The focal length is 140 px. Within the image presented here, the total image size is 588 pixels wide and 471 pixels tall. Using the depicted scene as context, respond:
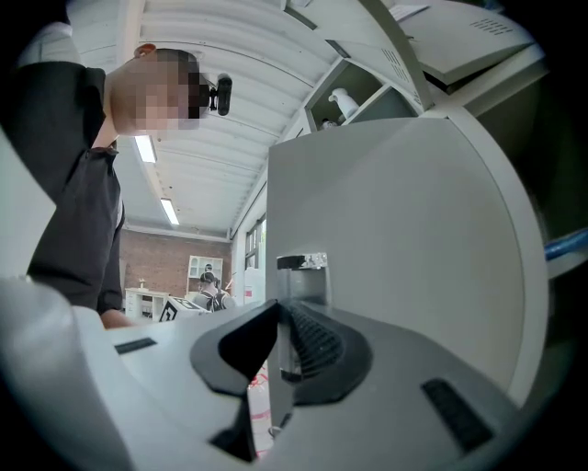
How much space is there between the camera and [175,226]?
3.616m

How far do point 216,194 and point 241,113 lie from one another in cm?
176.8

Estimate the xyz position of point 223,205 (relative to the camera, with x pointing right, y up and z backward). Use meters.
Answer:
(-1.505, 0.688, -3.035)

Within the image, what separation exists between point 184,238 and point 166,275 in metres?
1.259

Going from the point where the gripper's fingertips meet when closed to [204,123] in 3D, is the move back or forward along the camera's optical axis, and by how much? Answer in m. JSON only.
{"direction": "forward", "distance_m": 1.157}

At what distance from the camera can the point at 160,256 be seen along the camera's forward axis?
3.339m

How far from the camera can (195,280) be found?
3.628 metres

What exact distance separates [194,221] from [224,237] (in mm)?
1088

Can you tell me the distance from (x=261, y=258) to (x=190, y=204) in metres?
2.095

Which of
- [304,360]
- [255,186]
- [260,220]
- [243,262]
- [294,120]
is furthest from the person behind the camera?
[243,262]

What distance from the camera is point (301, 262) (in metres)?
0.111

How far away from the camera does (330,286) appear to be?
10.9cm

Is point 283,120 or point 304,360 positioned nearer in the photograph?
point 304,360

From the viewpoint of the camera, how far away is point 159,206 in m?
2.601

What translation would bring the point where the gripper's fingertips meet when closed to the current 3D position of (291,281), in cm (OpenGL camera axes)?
(1.0, 1.6, -0.2)

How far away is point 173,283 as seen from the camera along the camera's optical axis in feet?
10.932

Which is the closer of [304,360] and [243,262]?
[304,360]

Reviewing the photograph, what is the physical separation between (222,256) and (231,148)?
345.5 centimetres

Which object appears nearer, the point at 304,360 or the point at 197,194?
the point at 304,360

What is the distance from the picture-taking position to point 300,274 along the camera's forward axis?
110mm

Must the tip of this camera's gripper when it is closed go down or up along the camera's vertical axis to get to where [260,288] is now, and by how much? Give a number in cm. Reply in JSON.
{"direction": "down", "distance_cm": 44.7}

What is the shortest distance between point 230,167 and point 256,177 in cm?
47.4

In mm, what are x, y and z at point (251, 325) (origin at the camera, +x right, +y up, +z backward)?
(-23, -55, -75)

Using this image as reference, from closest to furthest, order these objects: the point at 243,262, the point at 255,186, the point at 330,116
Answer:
1. the point at 330,116
2. the point at 255,186
3. the point at 243,262

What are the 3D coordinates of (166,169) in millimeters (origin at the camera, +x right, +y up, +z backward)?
(-2059, 1108, -1780)

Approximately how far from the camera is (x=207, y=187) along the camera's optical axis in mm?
2382

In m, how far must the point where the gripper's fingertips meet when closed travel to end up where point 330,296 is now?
0.042
